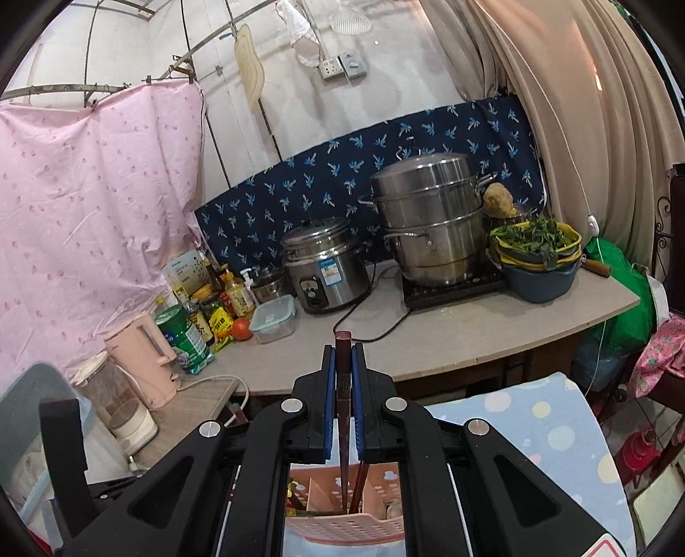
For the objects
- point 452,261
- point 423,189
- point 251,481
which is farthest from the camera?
point 452,261

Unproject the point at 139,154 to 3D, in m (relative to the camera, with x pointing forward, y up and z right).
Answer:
(0.702, 0.522, -0.800)

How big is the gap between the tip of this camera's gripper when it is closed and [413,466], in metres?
0.08

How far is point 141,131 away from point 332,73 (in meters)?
0.80

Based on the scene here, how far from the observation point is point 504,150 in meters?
0.71

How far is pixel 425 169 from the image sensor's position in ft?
1.72

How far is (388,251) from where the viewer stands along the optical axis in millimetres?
1059

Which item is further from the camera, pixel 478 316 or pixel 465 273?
pixel 465 273

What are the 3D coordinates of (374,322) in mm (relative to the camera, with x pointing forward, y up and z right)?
(703, -93, 81)

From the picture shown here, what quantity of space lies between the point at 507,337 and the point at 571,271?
0.23m

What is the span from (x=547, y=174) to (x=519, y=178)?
0.396ft

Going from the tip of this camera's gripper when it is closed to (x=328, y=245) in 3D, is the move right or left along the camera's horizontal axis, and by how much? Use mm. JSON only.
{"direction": "left", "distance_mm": 48}

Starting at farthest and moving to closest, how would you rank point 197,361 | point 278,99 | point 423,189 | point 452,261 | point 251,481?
point 278,99
point 197,361
point 452,261
point 423,189
point 251,481

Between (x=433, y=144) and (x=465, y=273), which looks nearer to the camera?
(x=465, y=273)

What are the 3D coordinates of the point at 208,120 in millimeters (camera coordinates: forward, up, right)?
(961, 799, -648)

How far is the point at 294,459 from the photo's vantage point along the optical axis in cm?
6.3

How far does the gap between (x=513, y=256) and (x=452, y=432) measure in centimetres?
58.3

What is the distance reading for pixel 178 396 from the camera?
1.940 ft

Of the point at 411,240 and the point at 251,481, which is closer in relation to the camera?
the point at 251,481

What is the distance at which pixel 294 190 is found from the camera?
0.96m

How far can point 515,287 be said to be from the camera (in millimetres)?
559

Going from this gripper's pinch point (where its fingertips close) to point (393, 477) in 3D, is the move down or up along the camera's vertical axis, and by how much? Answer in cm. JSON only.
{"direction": "down", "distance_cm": 18.1}

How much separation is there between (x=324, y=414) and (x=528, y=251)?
22.04 inches

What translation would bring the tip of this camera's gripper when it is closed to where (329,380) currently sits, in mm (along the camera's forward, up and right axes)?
(-36, 3, -6)

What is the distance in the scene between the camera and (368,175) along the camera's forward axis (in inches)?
35.33

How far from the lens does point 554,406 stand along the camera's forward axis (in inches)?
11.95

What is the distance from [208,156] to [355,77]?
2.498 feet
